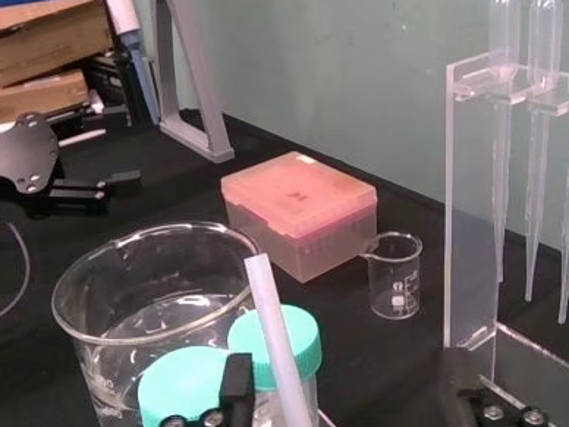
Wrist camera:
<question>Is the pipette stand @ <474, 238> more distant from the camera than 200 millimetres?</question>
<answer>yes</answer>
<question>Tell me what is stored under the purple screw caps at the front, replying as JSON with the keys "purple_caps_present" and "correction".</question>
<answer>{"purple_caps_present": false, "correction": "The screw caps at the front are turquoise, not purple."}</answer>
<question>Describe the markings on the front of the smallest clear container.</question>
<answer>It has white printed markings, including short graduation lines.</answer>
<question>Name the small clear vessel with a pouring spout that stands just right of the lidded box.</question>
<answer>It is a small glass beaker.</answer>
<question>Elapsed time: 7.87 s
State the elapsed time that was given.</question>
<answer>The elapsed time given is 7.87 s.</answer>
